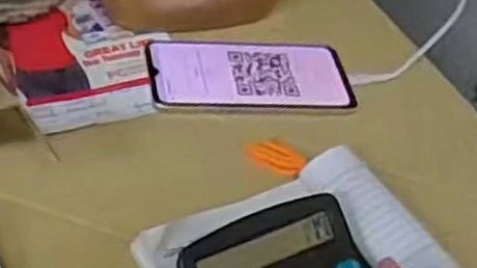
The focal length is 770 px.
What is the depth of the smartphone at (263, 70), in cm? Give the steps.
Edge pixels: (148, 73), (348, 78)
Physical span parallel to the image plane ~ 15.6 cm
Span in pixels = sqrt((348 - 148)**2 + (78 - 73)**2) = 200 px
Depth = focal length * physical span / span in pixels = 770 * 15.6 / 200 = 60.1 cm
